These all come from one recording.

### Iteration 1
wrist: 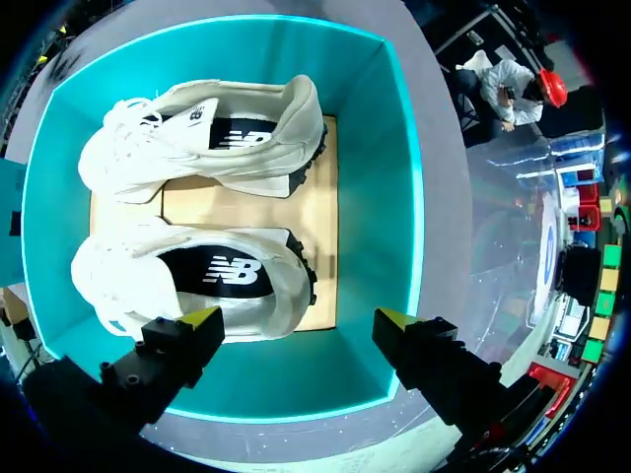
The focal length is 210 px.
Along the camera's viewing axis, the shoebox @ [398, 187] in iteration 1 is 12.7 centimeters out.
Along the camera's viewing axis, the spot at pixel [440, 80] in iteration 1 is 29.6 centimeters out.

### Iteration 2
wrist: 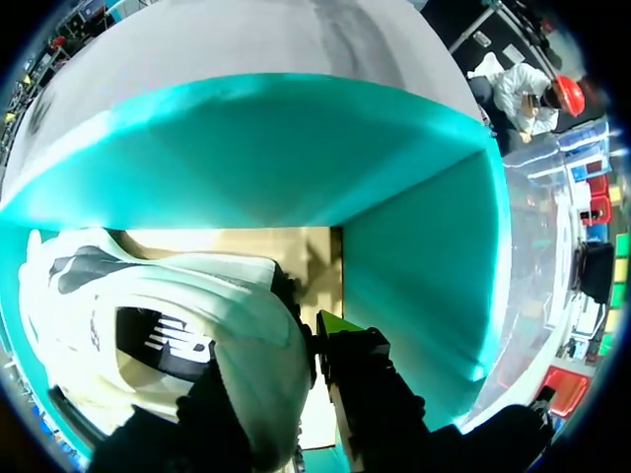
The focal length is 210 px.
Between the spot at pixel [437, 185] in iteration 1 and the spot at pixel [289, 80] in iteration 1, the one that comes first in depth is the spot at pixel [289, 80] in iteration 1.
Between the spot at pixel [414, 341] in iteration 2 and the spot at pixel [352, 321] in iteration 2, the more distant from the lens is the spot at pixel [352, 321] in iteration 2.
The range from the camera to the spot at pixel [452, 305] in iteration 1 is 30.3 centimeters.
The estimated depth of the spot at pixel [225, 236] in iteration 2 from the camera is 15.5 centimeters.
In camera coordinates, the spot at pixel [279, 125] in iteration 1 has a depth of 11.7 centimeters.
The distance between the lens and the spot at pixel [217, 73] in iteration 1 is 14.2 centimeters.
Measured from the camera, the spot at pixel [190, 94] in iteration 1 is 12.0 centimeters away.
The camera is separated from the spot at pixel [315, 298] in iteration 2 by 16.3 centimeters.
